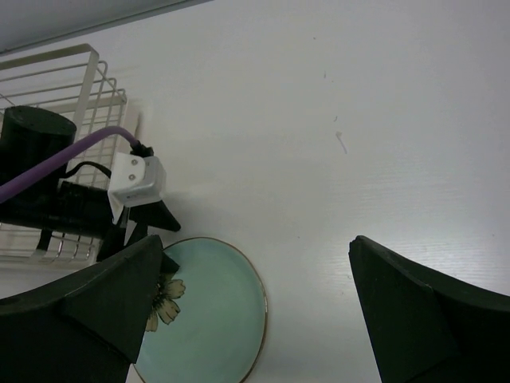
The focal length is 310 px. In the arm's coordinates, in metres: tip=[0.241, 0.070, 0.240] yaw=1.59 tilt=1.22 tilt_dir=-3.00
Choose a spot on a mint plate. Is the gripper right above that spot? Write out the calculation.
Mint plate: pixel (211, 319)
Where the gripper would land: (322, 280)
Error right in the picture ≈ -0.143 m
Error up in the picture ≈ -0.044 m
Picture right, in the arm's axes = (cos(yaw), sin(yaw)) = (cos(1.59), sin(1.59)) = (-0.019, 1.000)
Picture up, in the arm's axes = (-sin(yaw), cos(yaw)) = (-1.000, -0.019)
Move = error right * picture right + error up * picture up = -0.143 * (-0.019, 1.000) + (-0.044) * (-1.000, -0.019) = (0.047, -0.142) m
New position = tip + move = (0.241, 0.070) + (0.047, -0.142) = (0.288, -0.072) m
Length of the move = sqrt(0.047^2 + (-0.142)^2) = 0.150 m
Lined up (within 0.02 m)? 0.150 >= 0.02, so no
